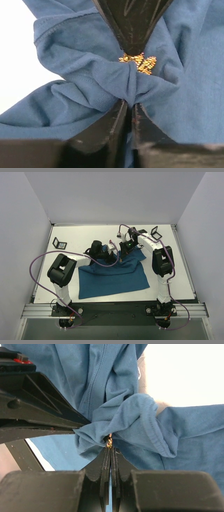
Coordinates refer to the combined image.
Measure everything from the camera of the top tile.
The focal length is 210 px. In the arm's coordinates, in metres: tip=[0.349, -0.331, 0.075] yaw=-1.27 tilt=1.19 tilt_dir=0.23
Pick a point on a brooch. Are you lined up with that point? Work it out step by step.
Brooch: at (139, 62)
Spot straight below the gripper: (129, 103)
Error right in the image ≈ 0.005 m
Error up in the image ≈ 0.026 m
Image right, in the arm's axes = (cos(yaw), sin(yaw)) = (cos(-1.27), sin(-1.27)) = (0.296, -0.955)
Image up, in the arm's axes = (-sin(yaw), cos(yaw)) = (0.955, 0.296)
Move = error right * image right + error up * image up = 0.005 * (0.296, -0.955) + 0.026 * (0.955, 0.296) = (0.026, 0.003) m
New position = tip + move = (0.349, -0.331) + (0.026, 0.003) = (0.375, -0.328) m
Length of the move = sqrt(0.026^2 + 0.003^2) = 0.026 m
Lined up (within 0.02 m)? 0.026 >= 0.02, so no
